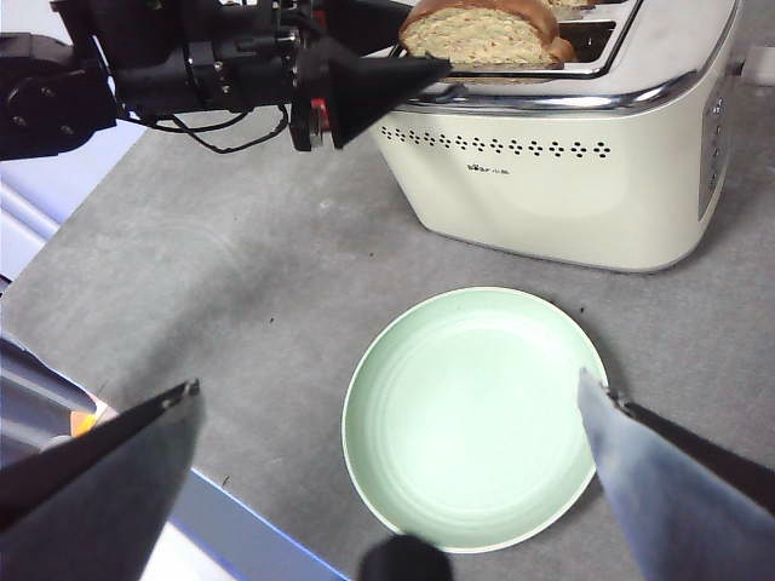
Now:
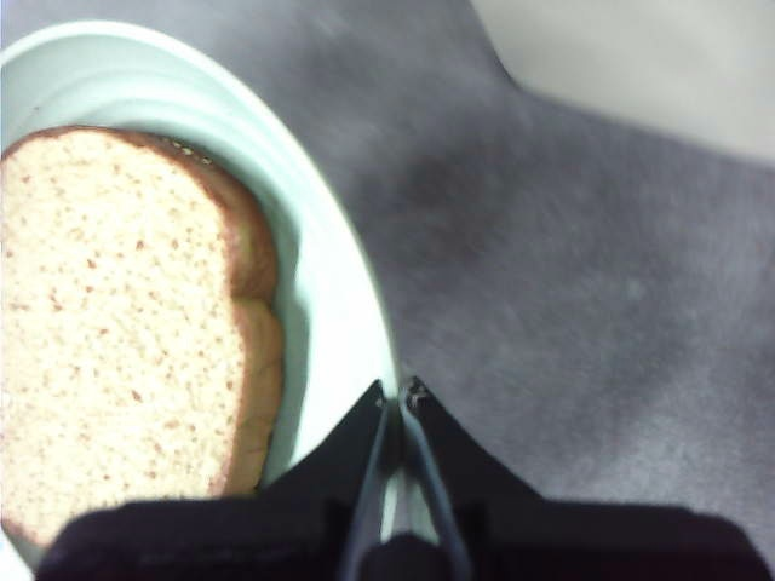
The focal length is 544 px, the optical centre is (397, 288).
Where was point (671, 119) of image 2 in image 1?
[495, 240]
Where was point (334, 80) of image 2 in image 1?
[325, 231]
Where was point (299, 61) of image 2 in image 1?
[304, 222]
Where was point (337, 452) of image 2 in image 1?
on the gripper
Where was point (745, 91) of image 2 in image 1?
[513, 220]
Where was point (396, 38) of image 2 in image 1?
[363, 210]
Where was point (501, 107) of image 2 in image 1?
[419, 242]
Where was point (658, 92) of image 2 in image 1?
[484, 225]
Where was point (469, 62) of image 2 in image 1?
[403, 221]
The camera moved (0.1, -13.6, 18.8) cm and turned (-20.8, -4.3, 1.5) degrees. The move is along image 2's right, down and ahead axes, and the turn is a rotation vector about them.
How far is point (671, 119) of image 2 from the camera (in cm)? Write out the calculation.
In image 1: (495, 240)
Lens distortion: small
With the camera's turn undone = (495, 240) rotated by (20.8, 4.3, -1.5) degrees = (547, 18)
Shift in x = 547 - 671 = -124 px
Pixels from centre = 547 - 397 = 150 px
Depth = (focal length * move right - pixels from centre * move ahead) / shift = (544 * 0.1 - 150 * 18.8) / (-124) = (54.4 - 2820) / (-124) = -2765.6 / (-124) = 22.3 cm
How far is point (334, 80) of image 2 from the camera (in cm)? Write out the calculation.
In image 1: (325, 231)
Lens distortion: small
With the camera's turn undone = (325, 231) rotated by (20.8, 4.3, -1.5) degrees = (357, 16)
Shift in y = 16 - 80 = -64 px
Pixels from centre = 16 - 288 = -272 px
Depth = (focal length * move down - pixels from centre * move ahead) / shift = (544 * (-13.6) - (-272) * 18.8) / (-64) = (-7398.4 - (-5113.6)) / (-64) = -2284.8 / (-64) = 35.7 cm
